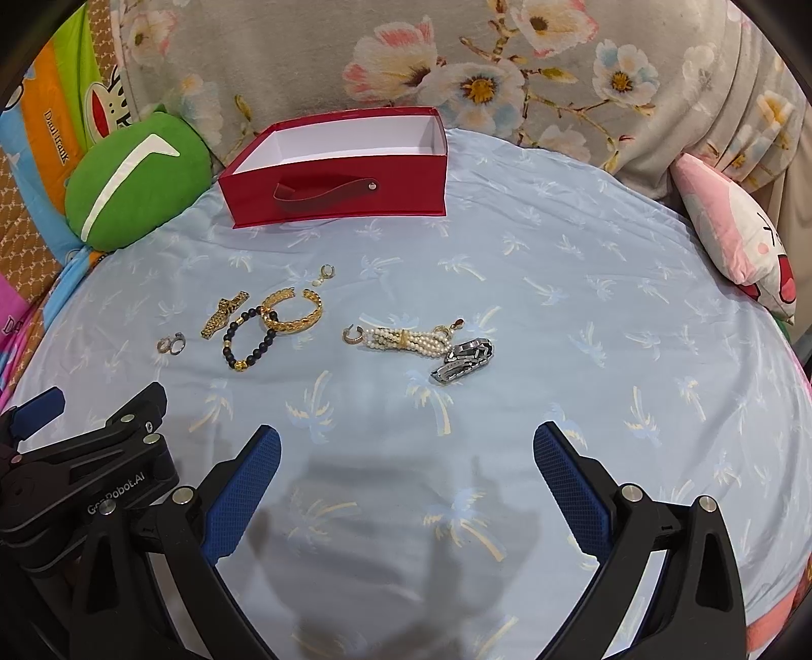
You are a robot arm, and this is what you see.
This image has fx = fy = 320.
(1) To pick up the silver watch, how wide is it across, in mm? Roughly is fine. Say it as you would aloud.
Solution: Twenty-five millimetres.
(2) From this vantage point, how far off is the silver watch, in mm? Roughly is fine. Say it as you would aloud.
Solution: Two hundred forty millimetres.
